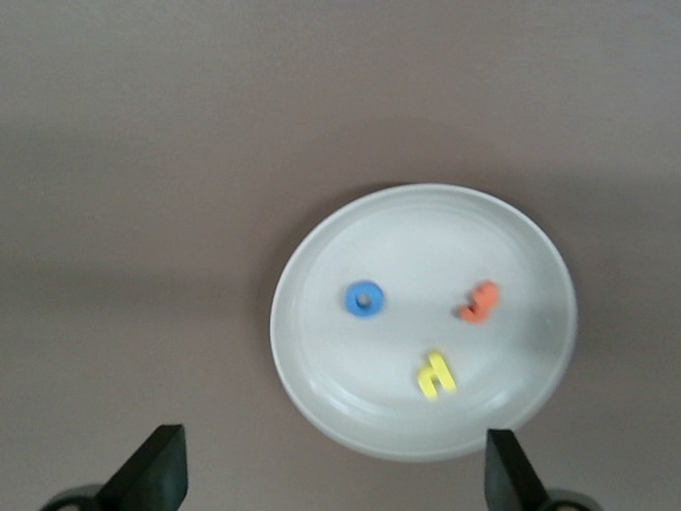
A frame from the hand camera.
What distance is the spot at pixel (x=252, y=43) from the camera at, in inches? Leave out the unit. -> 11.7
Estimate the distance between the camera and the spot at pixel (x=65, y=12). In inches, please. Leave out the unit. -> 11.6
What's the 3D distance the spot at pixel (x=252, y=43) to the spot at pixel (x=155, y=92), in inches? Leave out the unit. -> 2.5
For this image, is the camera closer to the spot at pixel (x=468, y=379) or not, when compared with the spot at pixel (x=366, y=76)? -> No
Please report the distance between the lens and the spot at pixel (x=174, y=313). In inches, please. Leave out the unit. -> 14.0
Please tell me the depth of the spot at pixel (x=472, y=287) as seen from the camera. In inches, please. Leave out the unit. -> 13.3
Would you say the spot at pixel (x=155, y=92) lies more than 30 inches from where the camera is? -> No
